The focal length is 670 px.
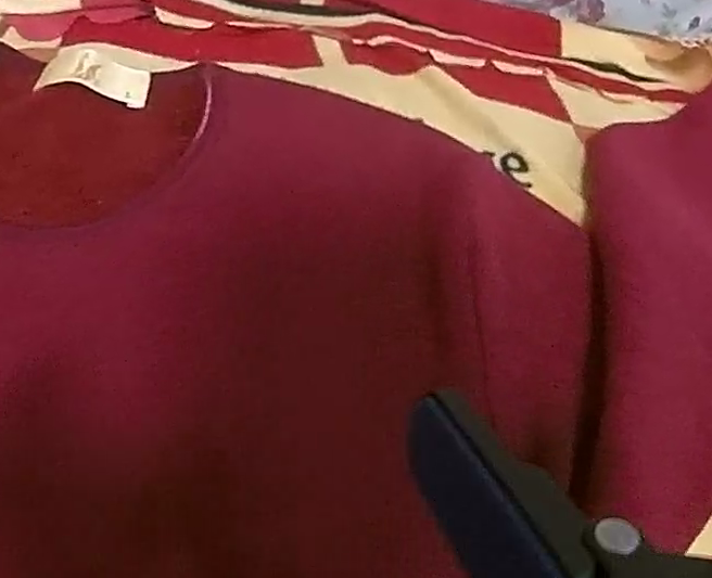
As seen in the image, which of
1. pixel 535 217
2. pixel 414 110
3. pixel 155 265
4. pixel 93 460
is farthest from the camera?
pixel 414 110

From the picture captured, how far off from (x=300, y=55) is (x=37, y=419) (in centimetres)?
20.9

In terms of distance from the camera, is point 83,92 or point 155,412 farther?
point 83,92

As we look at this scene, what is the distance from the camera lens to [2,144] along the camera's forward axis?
0.22 m

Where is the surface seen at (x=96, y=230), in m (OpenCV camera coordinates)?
(-0.085, -0.019, 0.205)

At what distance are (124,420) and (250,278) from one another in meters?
0.06

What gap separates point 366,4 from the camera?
12.68 inches

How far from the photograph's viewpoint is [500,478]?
0.10 m

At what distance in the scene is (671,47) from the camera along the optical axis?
36.5cm

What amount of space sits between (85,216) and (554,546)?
18.3 centimetres

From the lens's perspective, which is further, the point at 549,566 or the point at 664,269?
the point at 664,269

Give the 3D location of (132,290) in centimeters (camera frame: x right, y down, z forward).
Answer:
(-6.8, 0.1, 19.5)

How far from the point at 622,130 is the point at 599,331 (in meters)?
0.12

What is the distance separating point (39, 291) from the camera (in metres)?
0.19

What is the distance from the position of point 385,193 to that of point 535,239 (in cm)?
5.8

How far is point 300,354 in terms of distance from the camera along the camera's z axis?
0.19m

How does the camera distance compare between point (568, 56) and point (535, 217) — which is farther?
point (568, 56)

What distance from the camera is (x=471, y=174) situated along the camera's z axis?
0.24m

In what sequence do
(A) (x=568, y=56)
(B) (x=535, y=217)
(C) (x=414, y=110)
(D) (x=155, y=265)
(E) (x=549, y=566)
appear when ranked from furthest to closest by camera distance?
1. (A) (x=568, y=56)
2. (C) (x=414, y=110)
3. (B) (x=535, y=217)
4. (D) (x=155, y=265)
5. (E) (x=549, y=566)

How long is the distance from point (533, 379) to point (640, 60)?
0.814ft

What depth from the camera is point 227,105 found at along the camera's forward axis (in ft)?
0.81

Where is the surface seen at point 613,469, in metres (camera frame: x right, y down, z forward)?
(0.073, 0.049, 0.168)

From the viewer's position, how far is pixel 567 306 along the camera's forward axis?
22.1 centimetres
